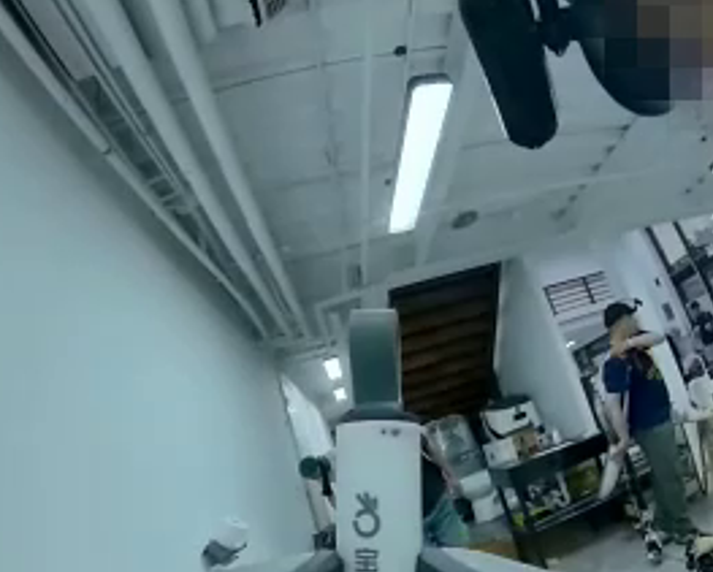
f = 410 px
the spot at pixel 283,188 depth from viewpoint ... 2.58m
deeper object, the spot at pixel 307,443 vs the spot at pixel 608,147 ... the spot at pixel 307,443
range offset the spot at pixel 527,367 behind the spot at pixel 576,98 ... 1.52m
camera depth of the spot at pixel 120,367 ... 1.31m
